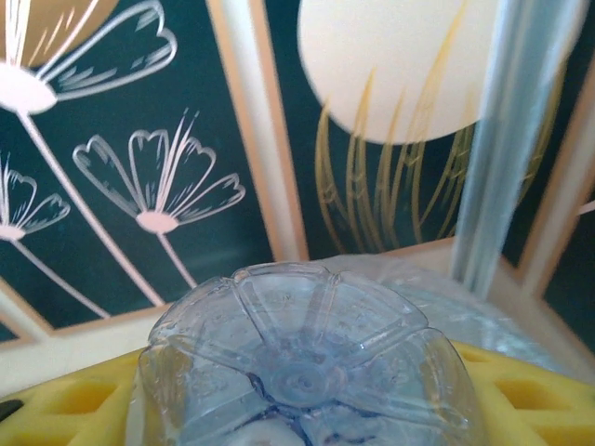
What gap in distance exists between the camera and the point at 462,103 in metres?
0.381

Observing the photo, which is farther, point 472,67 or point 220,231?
point 220,231

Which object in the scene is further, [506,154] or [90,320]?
[90,320]

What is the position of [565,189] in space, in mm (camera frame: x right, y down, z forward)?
(261, -37, 354)

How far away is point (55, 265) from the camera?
41.7 centimetres

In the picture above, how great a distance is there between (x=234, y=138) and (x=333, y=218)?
0.158 meters

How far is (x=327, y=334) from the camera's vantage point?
82 millimetres

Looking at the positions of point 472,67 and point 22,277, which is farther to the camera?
point 22,277

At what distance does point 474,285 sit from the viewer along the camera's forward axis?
53.8cm

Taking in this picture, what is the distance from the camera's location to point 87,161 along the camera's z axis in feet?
1.139

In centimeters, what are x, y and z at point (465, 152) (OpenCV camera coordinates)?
(19.4, -8.6, 42.2)

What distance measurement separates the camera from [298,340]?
0.080 meters

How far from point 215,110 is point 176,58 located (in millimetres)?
54

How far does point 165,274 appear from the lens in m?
0.456

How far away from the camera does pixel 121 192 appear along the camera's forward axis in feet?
1.230

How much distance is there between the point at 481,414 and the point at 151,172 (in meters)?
0.361

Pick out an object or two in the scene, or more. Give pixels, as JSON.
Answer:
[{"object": "clear bottle", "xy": [297, 363]}]

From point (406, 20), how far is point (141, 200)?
0.308m
